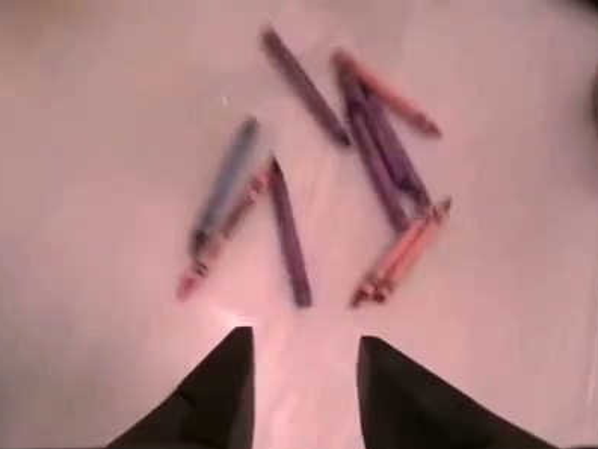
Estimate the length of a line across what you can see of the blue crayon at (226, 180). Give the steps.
Physical size ≈ 9.3 cm
Edges: (193, 255), (254, 118)
Size in the image = √((254 - 193)² + (255 - 118)²) = 150 px
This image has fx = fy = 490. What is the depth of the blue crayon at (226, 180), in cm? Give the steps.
Depth = focal length × physical size / size in the image = 490 × 9.3 / 150 = 30.4 cm
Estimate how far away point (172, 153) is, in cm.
28.4
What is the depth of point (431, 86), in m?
0.348
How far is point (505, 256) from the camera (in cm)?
34.5
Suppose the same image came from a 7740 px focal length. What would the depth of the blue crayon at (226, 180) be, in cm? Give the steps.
Depth = focal length × physical size / size in the image = 7740 × 9.3 / 150 = 479.9 cm
